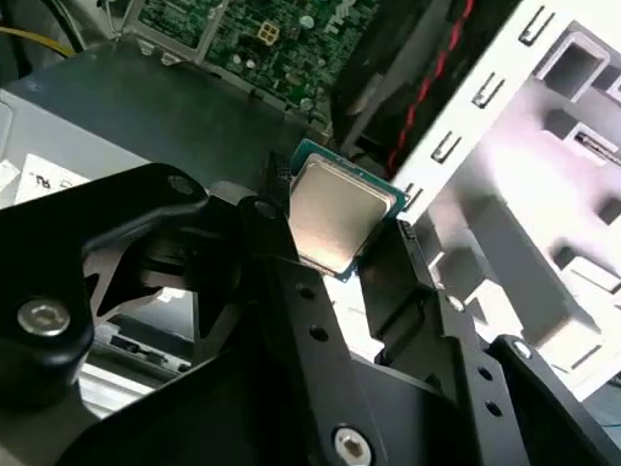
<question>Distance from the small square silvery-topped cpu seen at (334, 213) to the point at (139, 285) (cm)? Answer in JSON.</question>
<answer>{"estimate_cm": 6.6}</answer>
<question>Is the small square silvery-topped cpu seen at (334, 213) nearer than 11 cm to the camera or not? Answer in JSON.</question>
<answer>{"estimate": false}</answer>
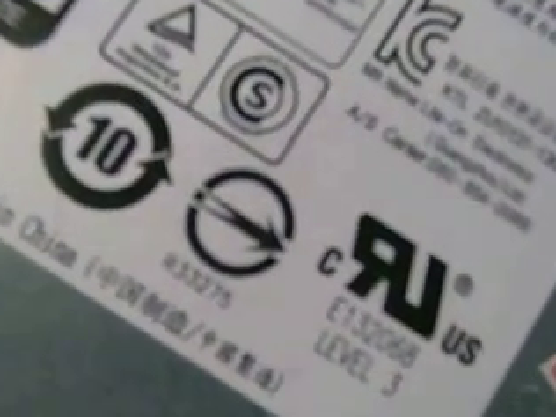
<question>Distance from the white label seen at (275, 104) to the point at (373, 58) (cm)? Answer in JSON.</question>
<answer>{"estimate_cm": 0.6}</answer>
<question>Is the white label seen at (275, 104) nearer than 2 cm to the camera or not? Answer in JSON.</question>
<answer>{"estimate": false}</answer>
